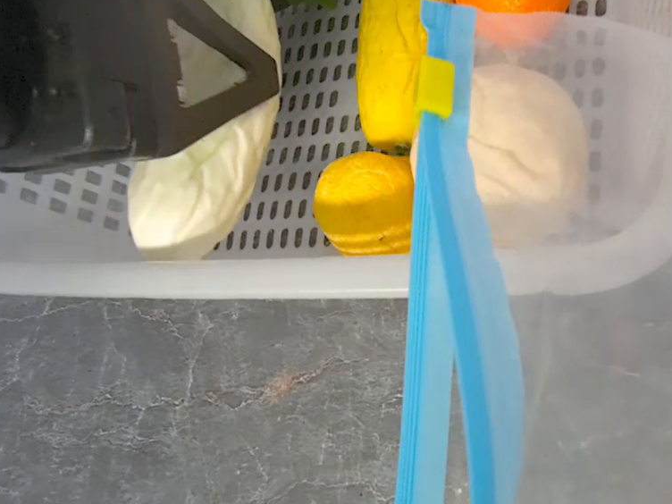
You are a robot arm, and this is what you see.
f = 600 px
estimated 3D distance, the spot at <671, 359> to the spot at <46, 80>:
25 cm.
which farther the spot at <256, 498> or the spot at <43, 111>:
The spot at <256, 498>.
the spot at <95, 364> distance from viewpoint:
41 cm.
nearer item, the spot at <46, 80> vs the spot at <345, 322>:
The spot at <46, 80>.
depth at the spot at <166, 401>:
37 cm.
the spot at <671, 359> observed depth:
23 cm.
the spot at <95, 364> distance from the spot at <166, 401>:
7 cm.
